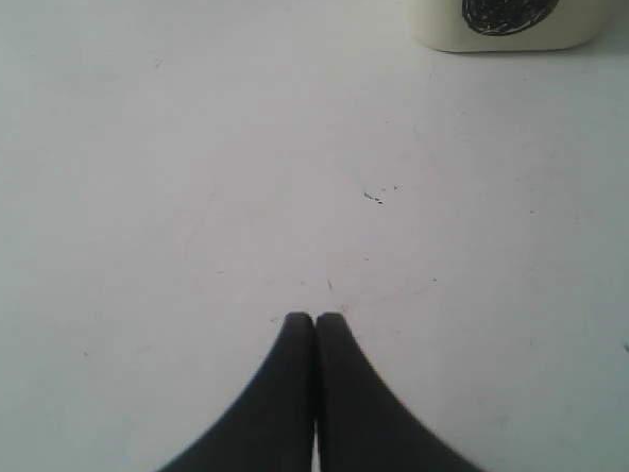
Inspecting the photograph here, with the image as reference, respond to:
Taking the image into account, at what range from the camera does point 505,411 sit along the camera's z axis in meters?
0.23

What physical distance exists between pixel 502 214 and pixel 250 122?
0.19 m

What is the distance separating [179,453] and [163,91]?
0.30 m

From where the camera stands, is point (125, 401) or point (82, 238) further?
point (82, 238)

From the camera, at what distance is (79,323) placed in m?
0.28

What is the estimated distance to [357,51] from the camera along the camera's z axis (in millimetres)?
445

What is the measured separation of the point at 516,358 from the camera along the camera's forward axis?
24.5 cm

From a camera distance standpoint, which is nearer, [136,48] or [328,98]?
[328,98]

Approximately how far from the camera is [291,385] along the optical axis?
86 mm

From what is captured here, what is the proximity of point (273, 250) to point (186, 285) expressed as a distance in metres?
0.05

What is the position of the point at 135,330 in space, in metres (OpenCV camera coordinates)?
(-0.092, 0.048, 0.273)

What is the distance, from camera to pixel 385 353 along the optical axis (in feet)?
0.83

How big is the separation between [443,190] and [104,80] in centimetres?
30.9

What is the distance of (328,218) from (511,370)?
13.0cm

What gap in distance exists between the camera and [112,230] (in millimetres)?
323

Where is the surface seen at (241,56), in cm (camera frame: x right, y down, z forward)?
(-6.4, -15.8, 45.6)

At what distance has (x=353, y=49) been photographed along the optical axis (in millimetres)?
447

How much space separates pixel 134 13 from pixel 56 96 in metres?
0.15

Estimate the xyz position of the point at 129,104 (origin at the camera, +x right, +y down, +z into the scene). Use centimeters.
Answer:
(-15.0, -10.6, 41.8)

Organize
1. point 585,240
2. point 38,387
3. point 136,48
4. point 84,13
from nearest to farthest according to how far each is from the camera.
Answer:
1. point 38,387
2. point 585,240
3. point 136,48
4. point 84,13

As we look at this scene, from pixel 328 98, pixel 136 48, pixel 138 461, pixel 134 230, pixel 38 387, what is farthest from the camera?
pixel 136 48

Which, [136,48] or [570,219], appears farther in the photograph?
[136,48]

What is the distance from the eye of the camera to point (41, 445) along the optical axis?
237mm
